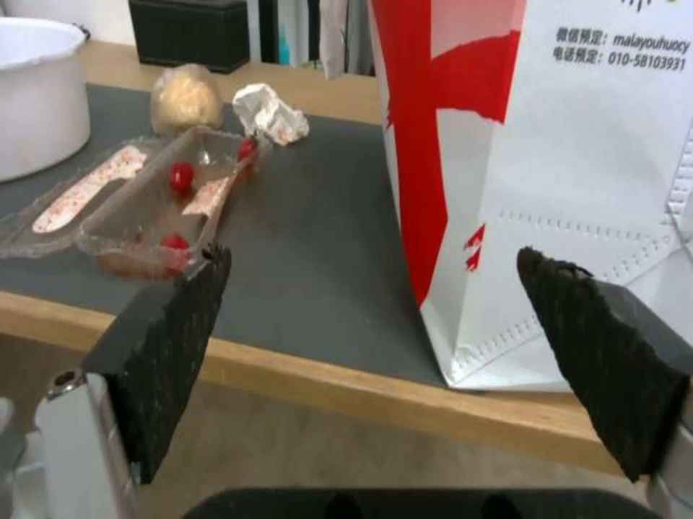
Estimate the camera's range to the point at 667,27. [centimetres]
~16 centimetres
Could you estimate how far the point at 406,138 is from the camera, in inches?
~9 inches
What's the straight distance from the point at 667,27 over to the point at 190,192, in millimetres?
~375 millimetres
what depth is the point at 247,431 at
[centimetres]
~99 centimetres
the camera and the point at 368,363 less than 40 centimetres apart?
yes
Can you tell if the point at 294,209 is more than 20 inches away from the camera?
no
